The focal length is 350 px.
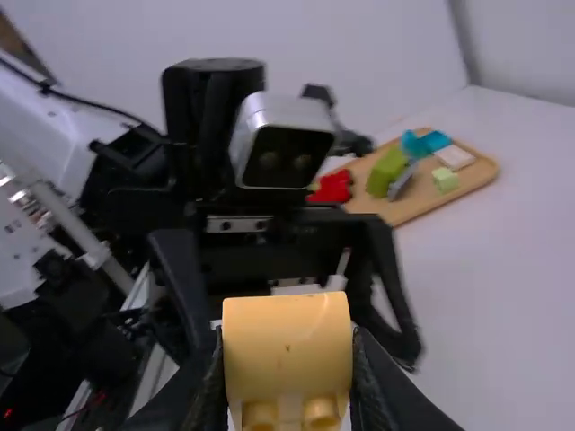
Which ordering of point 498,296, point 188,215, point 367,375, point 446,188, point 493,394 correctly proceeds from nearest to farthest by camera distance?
point 367,375
point 188,215
point 493,394
point 498,296
point 446,188

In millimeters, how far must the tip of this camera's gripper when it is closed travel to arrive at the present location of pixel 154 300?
109

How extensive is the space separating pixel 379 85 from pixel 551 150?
401 millimetres

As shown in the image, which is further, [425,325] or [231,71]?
[425,325]

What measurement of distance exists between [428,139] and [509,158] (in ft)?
0.476

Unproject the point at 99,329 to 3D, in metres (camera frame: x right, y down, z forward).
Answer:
(-0.220, 0.128, 0.407)

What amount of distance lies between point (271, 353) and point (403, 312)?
0.113m

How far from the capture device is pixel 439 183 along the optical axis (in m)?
0.472

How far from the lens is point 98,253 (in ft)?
3.378

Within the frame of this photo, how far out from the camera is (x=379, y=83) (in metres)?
0.769

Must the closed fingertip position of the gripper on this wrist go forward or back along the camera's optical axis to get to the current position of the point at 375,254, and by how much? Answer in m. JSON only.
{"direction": "forward", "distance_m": 0.103}

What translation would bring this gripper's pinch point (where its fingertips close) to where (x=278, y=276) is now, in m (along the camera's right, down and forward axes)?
(-0.007, 0.000, 0.124)

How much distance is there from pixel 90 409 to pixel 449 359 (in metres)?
0.406

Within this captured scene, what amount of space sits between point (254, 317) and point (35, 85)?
0.928 ft

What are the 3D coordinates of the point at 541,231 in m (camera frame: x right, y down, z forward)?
(0.261, 0.012, 0.360)

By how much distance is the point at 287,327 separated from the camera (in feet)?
0.278

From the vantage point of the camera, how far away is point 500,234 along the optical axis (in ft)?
1.259

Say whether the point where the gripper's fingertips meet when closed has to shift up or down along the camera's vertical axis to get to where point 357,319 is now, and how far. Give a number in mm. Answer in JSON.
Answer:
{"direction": "down", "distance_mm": 25}

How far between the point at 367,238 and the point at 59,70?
0.803 meters

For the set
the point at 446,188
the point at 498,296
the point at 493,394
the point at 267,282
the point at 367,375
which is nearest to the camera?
the point at 367,375

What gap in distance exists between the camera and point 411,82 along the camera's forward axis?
0.771 metres

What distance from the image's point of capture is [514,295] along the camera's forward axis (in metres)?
0.317

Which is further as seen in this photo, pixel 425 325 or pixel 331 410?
pixel 425 325

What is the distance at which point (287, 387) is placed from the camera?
84 millimetres

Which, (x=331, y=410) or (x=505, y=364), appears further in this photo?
(x=505, y=364)

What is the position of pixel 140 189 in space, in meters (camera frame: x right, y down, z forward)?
(-0.106, -0.021, 0.251)

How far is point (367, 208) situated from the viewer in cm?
55.4
